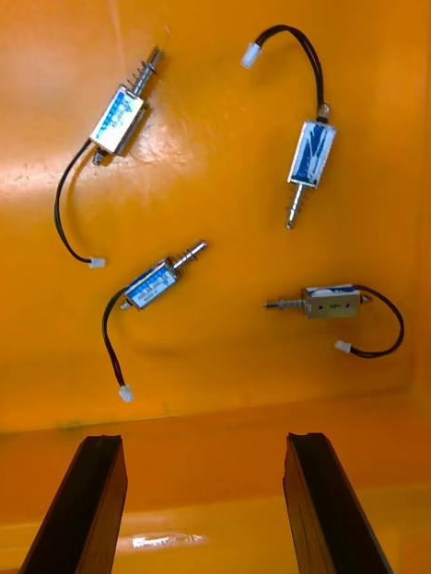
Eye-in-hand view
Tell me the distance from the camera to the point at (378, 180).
0.194 m.
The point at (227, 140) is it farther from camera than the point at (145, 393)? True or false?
False.
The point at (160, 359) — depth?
0.227 m.
